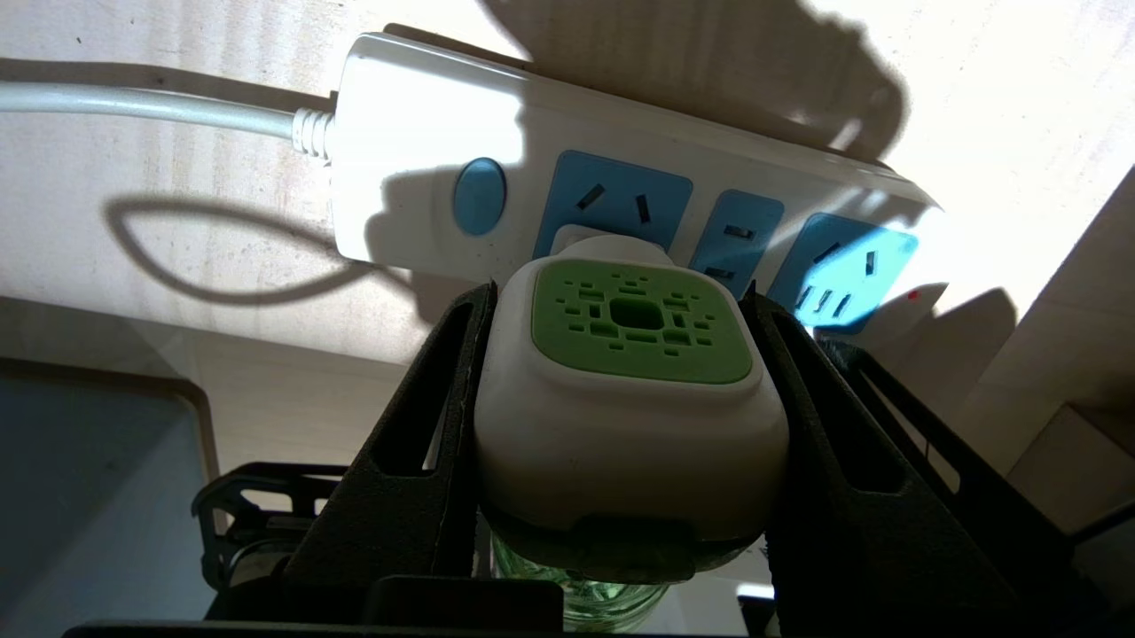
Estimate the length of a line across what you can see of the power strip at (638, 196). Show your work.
True size ≈ 16.3 cm
Edges: (334, 140), (947, 253)
Size in the image = √((947 - 334)² + (253 - 140)²) = 623 px
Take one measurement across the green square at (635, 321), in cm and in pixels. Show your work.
True size ≈ 3.3 cm
Edges: (532, 312), (740, 331)
Size in the image = √((740 - 532)² + (331 - 312)²) = 209 px
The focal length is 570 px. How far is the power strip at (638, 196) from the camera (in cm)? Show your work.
Distance = focal length · true size / size in the image = 570 · 16.3 / 623 = 14.9 cm
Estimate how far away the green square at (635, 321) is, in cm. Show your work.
Distance = focal length · true size / size in the image = 570 · 3.3 / 209 = 9.0 cm
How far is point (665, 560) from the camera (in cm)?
7.9
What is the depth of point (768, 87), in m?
0.15
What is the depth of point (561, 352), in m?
0.08
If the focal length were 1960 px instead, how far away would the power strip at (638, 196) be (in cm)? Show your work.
Distance = focal length · true size / size in the image = 1960 · 16.3 / 623 = 51.3 cm
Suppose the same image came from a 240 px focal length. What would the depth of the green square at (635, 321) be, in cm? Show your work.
Distance = focal length · true size / size in the image = 240 · 3.3 / 209 = 3.8 cm
